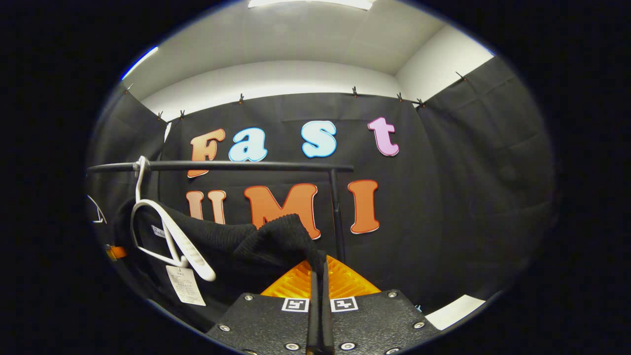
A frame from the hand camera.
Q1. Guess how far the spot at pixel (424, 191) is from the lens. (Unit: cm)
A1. around 82.5 centimeters

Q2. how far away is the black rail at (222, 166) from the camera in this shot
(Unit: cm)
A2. around 25.4 centimeters

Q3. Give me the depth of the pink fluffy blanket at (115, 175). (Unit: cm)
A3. pink fluffy blanket not visible

